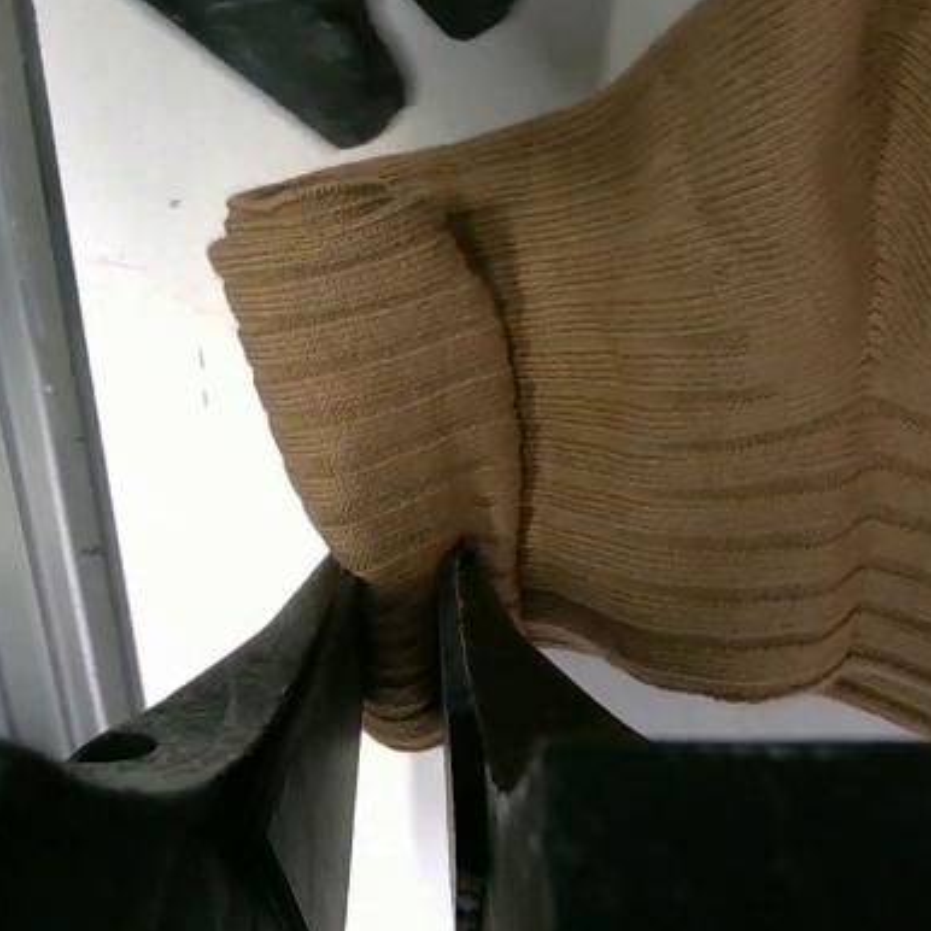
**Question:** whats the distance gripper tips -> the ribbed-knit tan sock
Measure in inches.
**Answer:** 2.7 inches

